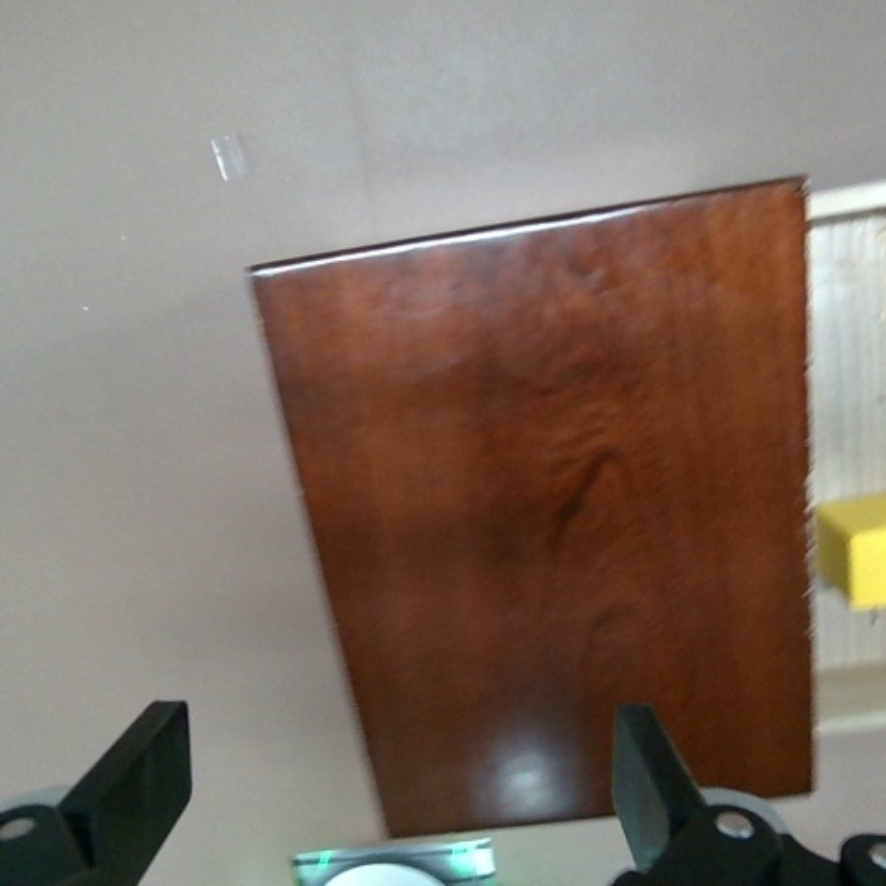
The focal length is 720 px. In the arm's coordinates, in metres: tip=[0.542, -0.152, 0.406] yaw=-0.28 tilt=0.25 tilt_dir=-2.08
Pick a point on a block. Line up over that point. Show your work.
Block: at (875, 540)
Where the gripper would land: (450, 439)
Offset right in the picture ≈ 0.241 m
Offset up in the picture ≈ -0.076 m
Picture right, in the arm's axes = (cos(yaw), sin(yaw)) = (cos(-0.28), sin(-0.28)) = (0.961, -0.276)
Picture up, in the arm's axes = (-sin(yaw), cos(yaw)) = (0.276, 0.961)
Move = offset right × picture right + offset up × picture up = 0.241 × (0.961, -0.276) + (-0.076) × (0.276, 0.961) = (0.211, -0.140) m
Target = tip + move = (0.542, -0.152) + (0.211, -0.140) = (0.753, -0.292) m
Length of the move = √(0.211² + (-0.140)²) = 0.253 m
Lined up before moving (within 0.02 m)? 0.253 ≥ 0.02, so no
